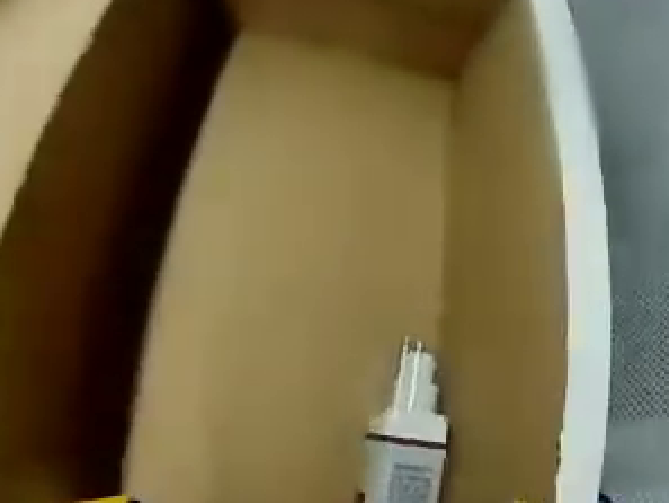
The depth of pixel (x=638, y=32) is 29.7 centimeters.
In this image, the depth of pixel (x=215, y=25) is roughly 22.7 centimeters.
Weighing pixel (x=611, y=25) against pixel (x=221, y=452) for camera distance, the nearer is pixel (x=221, y=452).
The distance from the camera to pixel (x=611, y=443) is 21.9 centimeters.
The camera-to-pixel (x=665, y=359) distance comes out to 22.1 centimeters.
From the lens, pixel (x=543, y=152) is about 15.2 centimeters away.
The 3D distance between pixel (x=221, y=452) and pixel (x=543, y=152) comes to 16.4 centimeters.
